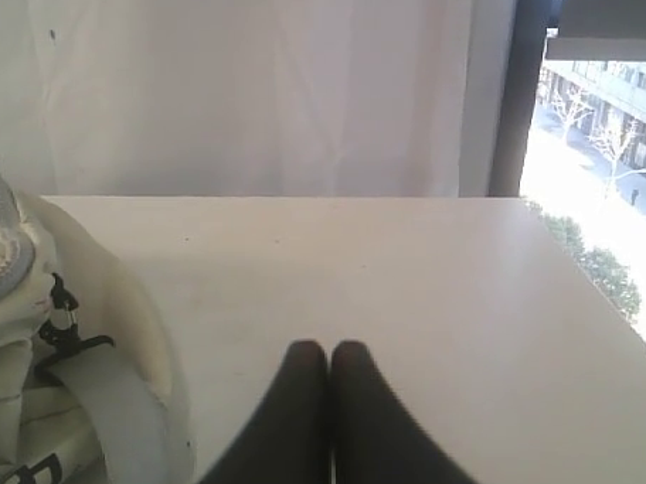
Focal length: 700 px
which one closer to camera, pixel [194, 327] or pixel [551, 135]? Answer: pixel [194, 327]
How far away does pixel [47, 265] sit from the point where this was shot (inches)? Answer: approximately 16.2 inches
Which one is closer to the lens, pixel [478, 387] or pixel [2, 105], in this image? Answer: pixel [478, 387]
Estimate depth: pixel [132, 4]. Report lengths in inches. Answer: approximately 27.7 inches
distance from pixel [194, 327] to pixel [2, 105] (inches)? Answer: approximately 14.9 inches
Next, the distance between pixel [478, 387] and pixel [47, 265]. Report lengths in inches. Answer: approximately 11.3 inches
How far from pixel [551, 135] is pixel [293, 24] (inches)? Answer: approximately 26.2 inches
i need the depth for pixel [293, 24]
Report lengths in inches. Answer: approximately 29.0 inches
